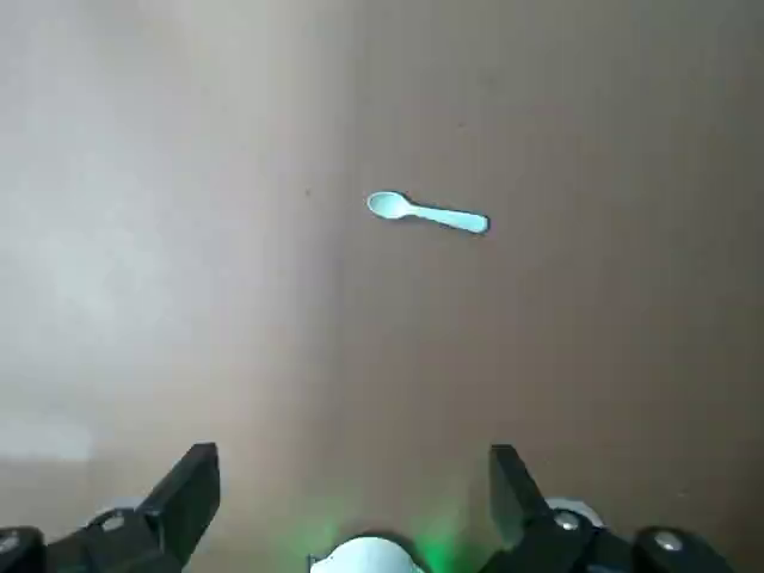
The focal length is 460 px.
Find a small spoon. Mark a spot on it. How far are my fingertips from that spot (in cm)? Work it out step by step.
Where the fingertips would meet: pixel (358, 450), depth ≈ 15.6 cm
Small spoon: pixel (427, 213), depth ≈ 60.1 cm
Forward = object depth - fingertip depth = 60.1 - 15.6 = 44.5 cm
Right of the fingertips ≈ 6.6 cm
Down from the fingertips ≈ -15.3 cm
Distance = √(forward² + right² + down²) = √(44.5² + 6.6² + (-15.3)²) = 47.5 cm
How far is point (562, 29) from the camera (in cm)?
55.1
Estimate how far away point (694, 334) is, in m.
0.633
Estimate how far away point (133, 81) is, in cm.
56.7
